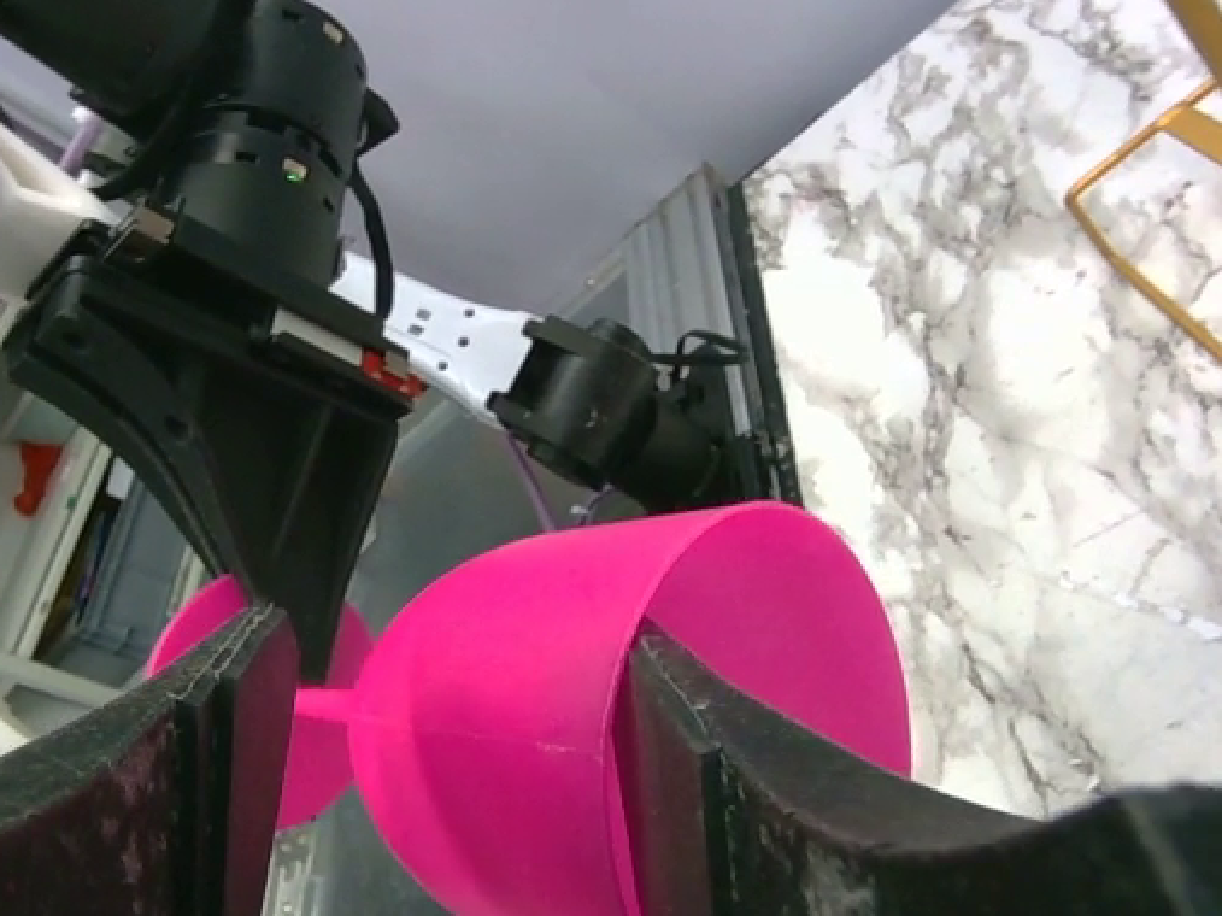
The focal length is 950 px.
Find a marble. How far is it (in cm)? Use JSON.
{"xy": [1023, 449], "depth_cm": 43.5}
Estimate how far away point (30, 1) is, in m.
0.24
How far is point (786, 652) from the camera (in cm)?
16.5
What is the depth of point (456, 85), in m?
0.72
